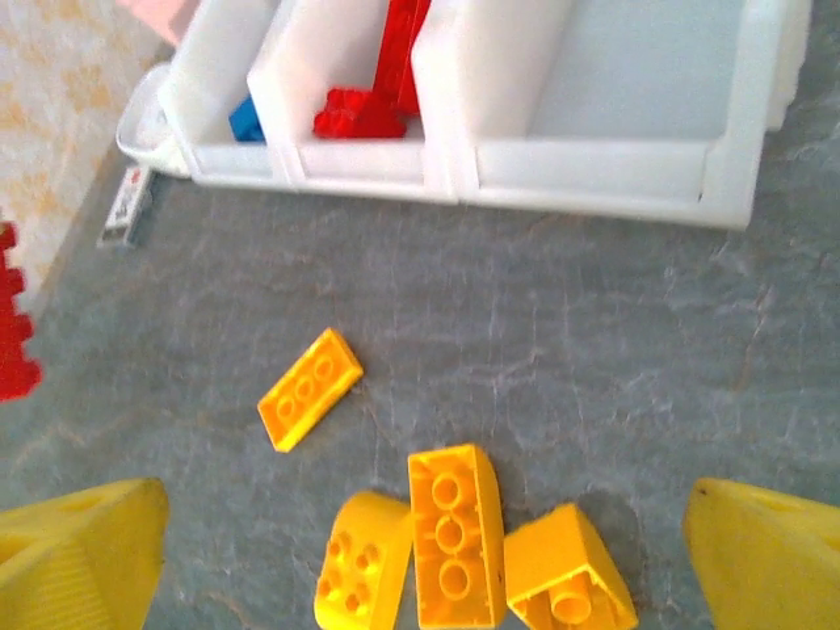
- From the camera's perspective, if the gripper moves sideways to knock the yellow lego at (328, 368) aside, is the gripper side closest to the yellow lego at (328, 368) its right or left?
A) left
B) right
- A) left
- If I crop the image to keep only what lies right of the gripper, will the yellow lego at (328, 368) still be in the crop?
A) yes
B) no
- B) no
